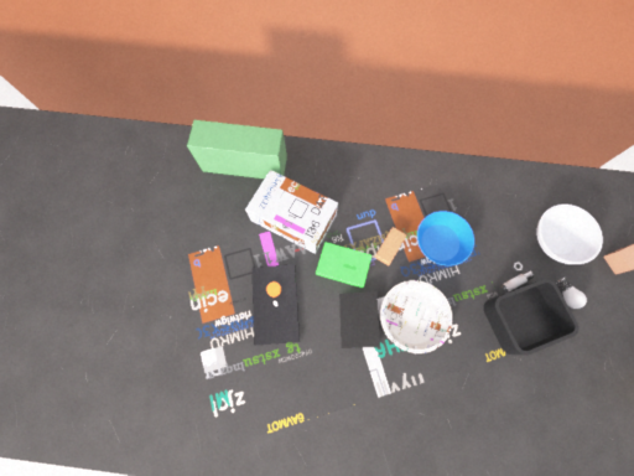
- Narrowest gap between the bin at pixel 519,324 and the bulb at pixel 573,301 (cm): 2
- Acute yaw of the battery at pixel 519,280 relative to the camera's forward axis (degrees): 63
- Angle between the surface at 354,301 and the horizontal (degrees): 19
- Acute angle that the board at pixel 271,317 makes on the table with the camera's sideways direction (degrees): 85
